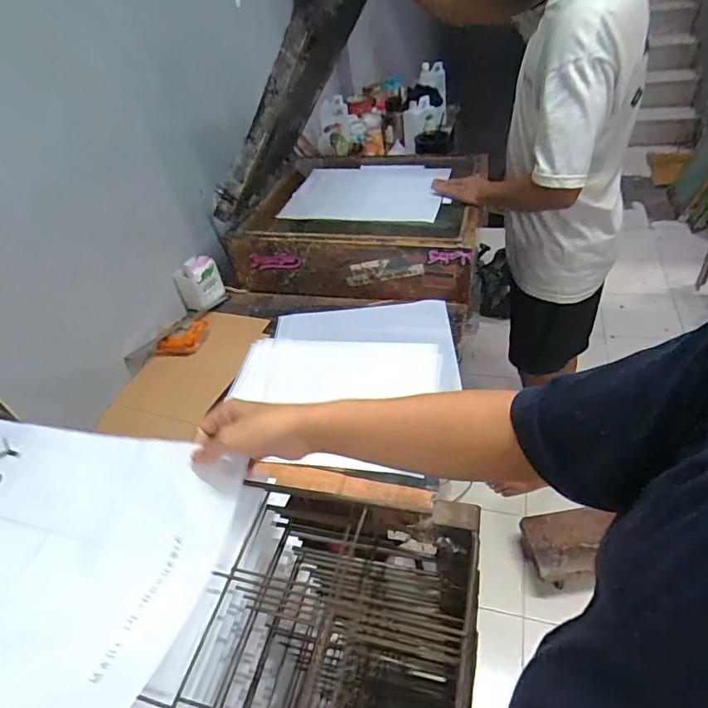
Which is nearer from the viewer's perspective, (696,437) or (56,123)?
(696,437)

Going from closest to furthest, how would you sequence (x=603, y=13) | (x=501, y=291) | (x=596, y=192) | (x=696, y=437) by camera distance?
(x=696, y=437)
(x=603, y=13)
(x=596, y=192)
(x=501, y=291)

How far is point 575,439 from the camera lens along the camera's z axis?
0.387 metres

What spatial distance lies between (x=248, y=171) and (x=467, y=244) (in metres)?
0.503

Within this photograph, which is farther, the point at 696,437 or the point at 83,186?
the point at 83,186

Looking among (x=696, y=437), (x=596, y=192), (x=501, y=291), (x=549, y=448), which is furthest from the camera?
(x=501, y=291)

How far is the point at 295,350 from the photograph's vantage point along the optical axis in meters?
1.042

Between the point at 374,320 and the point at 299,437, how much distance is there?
66.4cm

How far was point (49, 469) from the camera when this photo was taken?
1.752 feet

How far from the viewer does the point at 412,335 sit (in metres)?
1.032

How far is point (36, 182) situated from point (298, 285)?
65.6 cm

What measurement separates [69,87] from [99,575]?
1347 millimetres

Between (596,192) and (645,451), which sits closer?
(645,451)

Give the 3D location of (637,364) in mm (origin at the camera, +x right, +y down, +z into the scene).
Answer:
(213, 8, 360)

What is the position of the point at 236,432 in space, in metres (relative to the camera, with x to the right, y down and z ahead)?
(-0.108, 0.072, 0.442)

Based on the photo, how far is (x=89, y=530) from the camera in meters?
0.468

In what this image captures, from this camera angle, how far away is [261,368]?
1.018 m

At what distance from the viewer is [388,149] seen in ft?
5.865

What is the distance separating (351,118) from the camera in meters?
1.760

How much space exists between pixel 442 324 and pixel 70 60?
122.7 cm

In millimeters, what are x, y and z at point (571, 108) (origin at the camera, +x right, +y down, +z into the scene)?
(376, -425, 826)

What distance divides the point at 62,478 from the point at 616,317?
2.092 meters

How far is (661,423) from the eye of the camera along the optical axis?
349mm
